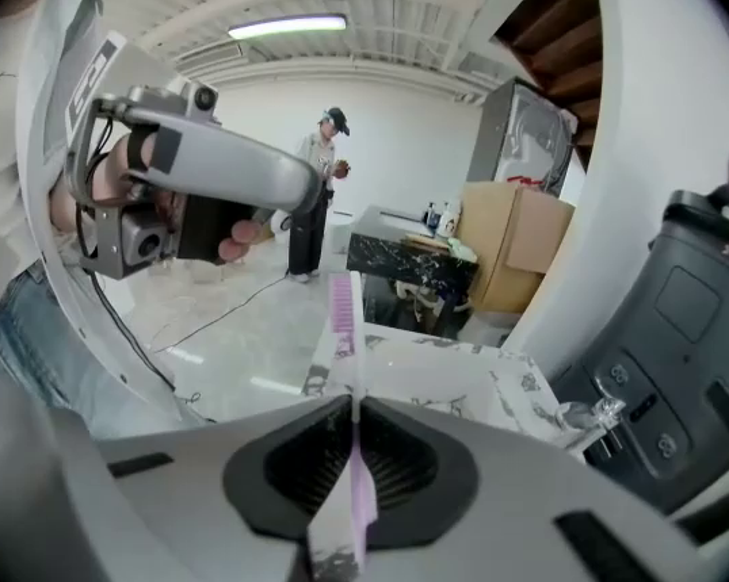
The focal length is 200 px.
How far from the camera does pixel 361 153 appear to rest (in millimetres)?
2572

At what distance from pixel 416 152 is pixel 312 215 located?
6.274ft

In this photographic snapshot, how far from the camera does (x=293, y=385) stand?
1044 mm

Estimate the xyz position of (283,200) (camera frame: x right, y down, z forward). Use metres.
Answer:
(-0.034, -0.039, 0.080)

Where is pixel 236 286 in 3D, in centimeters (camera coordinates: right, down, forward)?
(-121.9, -5.3, 176.2)

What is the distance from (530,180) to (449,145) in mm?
2198

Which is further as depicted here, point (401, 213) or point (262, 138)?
point (262, 138)

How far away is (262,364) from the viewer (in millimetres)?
1112

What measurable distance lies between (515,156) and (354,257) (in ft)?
4.09

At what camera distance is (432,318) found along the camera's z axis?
127.4 centimetres

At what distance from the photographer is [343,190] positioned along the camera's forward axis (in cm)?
283.0

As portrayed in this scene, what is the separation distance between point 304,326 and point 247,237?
1449 millimetres

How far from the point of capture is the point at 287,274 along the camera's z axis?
214.1cm

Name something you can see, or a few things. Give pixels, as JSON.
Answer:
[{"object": "pink toothbrush", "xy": [342, 313]}]

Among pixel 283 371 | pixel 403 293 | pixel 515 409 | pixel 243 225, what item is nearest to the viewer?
pixel 243 225

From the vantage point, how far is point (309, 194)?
83 mm

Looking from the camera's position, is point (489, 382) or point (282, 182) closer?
point (282, 182)

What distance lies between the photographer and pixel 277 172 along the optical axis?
72mm
